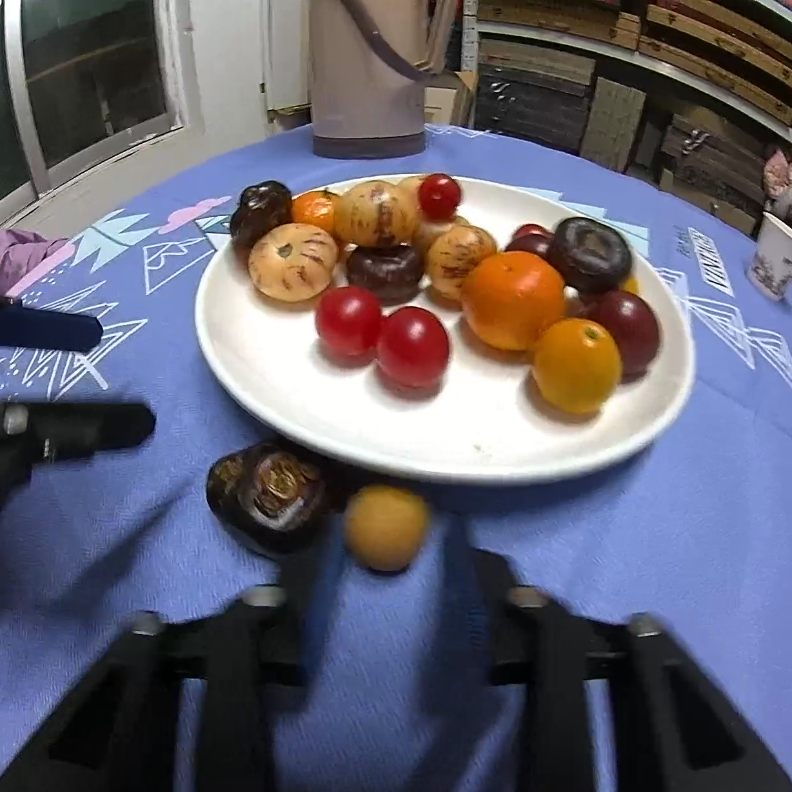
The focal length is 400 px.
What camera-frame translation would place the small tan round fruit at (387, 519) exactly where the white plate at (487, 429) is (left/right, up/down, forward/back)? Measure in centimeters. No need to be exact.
4 to the right; 3 up; 4 forward
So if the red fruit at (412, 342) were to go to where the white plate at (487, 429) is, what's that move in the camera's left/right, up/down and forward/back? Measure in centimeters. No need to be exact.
3 to the right; 3 down; 1 forward
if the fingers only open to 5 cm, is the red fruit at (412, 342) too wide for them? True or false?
False.
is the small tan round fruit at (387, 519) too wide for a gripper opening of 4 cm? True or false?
False.
